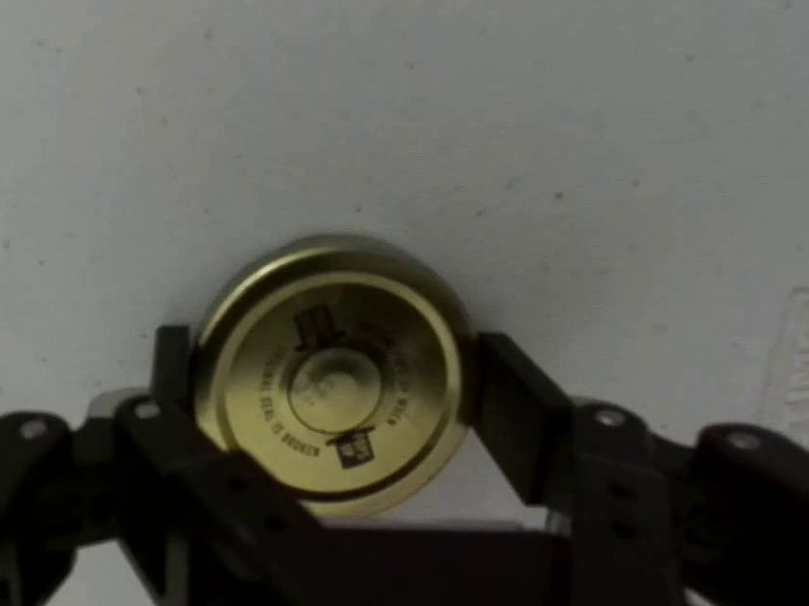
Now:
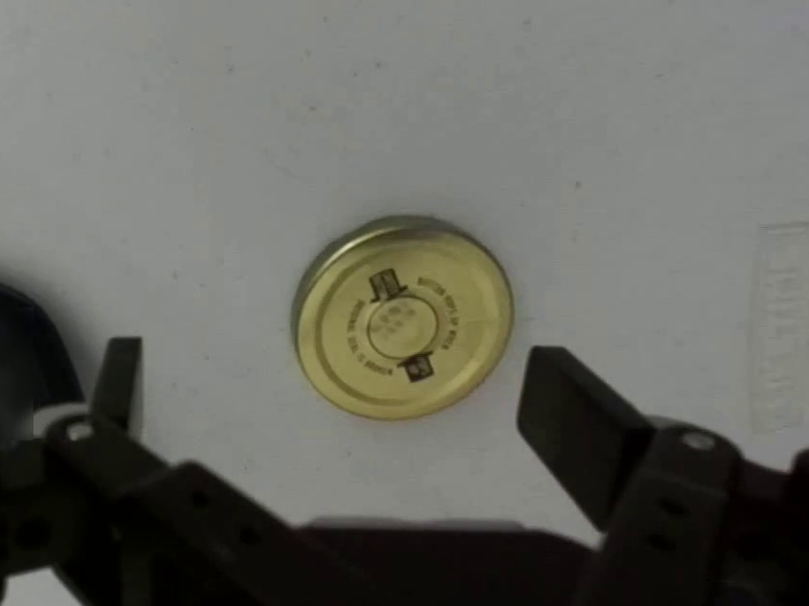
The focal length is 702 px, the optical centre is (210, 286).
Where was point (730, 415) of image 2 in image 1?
hidden
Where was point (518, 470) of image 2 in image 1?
hidden
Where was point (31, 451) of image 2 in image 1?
on the gripper
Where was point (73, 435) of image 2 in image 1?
on the gripper
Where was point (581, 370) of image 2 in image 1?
on the gripper
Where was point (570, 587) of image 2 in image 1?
on the gripper
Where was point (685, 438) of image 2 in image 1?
on the gripper
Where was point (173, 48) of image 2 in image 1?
out of view
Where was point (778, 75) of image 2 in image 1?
out of view
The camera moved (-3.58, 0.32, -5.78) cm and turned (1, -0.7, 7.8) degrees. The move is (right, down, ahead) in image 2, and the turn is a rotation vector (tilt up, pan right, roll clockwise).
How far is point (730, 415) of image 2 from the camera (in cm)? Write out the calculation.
In image 1: hidden, so can't triangulate
Depth ≈ 24.2 cm
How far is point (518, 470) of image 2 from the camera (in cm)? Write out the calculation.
In image 1: hidden, so can't triangulate
Depth ≈ 24.9 cm
